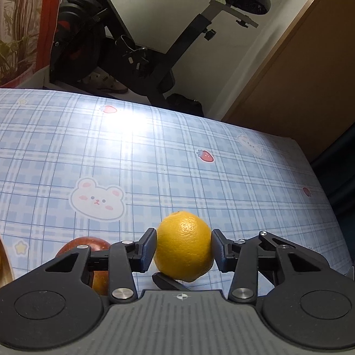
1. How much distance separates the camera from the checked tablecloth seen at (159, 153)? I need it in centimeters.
29.5 cm.
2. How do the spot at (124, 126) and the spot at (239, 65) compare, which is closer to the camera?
The spot at (124, 126).
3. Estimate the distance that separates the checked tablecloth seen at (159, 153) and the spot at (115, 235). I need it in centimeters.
13.8 cm.
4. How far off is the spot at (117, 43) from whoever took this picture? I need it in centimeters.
58.9 cm.
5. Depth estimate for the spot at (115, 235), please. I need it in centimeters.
20.4 cm.
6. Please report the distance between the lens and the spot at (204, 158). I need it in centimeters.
32.5 cm.
